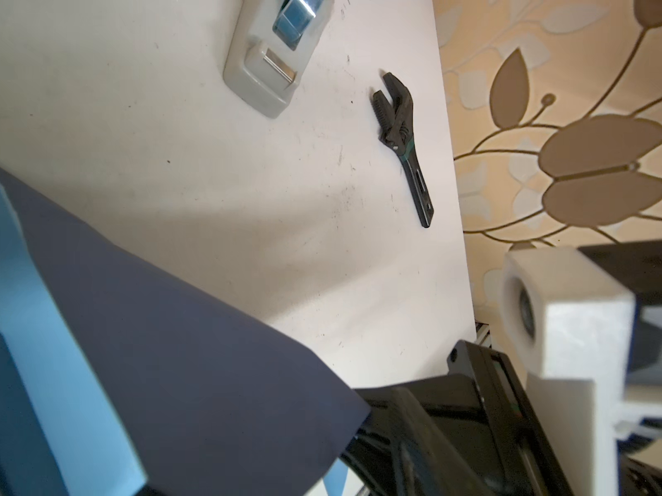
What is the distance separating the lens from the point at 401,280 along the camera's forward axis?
375mm

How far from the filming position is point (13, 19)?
0.441 feet

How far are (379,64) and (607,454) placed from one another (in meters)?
0.384

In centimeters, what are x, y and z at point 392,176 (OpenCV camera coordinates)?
(7.9, -8.7, 36.6)

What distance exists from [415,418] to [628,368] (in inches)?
2.28

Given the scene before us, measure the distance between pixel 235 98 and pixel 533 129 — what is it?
48.4cm

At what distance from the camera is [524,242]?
1.698ft

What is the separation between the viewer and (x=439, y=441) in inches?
2.76

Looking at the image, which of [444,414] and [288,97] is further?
[288,97]

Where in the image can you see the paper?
(178, 343)

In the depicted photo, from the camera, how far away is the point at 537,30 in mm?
438

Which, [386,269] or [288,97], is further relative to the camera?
[386,269]

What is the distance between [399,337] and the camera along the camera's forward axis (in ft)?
1.207

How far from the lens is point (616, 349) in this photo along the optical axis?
0.249 feet

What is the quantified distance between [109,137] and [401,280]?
1.081 feet

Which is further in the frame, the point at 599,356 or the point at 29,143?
the point at 29,143

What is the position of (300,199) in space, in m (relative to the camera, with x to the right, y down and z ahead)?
(-0.030, -0.043, 0.261)

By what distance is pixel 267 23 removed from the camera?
202 millimetres
